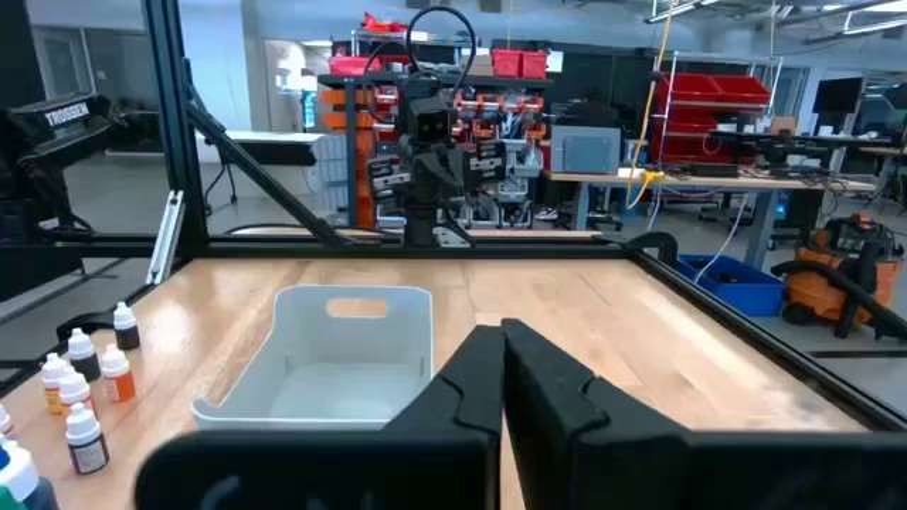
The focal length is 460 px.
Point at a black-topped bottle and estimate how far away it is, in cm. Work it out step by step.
Position in the image: (124, 318)
Edge pixels: (122, 302), (129, 349)
Apparent span = √((129 - 122)² + (349 - 302)²) = 48 px
Actual span ≈ 4.8 cm
Distance from the camera = focal length · actual span / apparent span = 460 · 4.8 / 48 = 46.0 cm
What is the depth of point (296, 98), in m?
4.65
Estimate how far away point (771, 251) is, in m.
3.27
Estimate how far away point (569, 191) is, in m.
2.69
